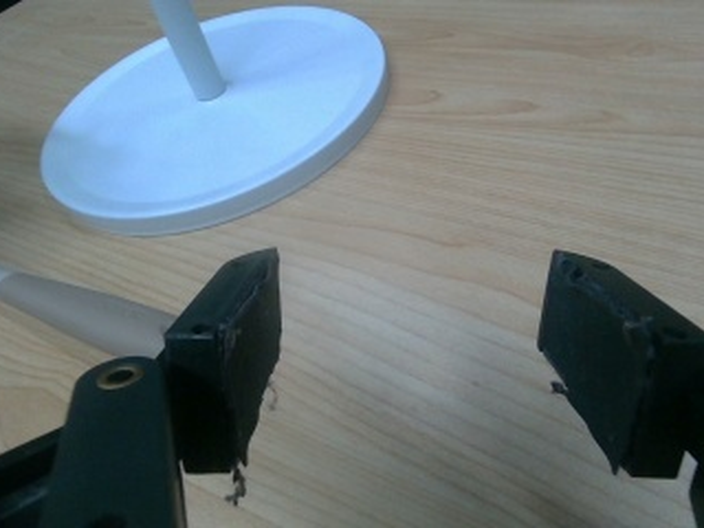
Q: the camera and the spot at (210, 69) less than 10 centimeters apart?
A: no
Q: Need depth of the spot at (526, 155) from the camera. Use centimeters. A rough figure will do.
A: 21 centimeters
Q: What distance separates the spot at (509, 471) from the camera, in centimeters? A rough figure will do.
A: 14 centimeters
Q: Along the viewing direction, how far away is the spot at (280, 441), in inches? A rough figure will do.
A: 6 inches
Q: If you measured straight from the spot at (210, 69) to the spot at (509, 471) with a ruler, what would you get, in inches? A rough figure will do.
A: 10 inches
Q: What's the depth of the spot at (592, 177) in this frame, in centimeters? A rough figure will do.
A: 20 centimeters
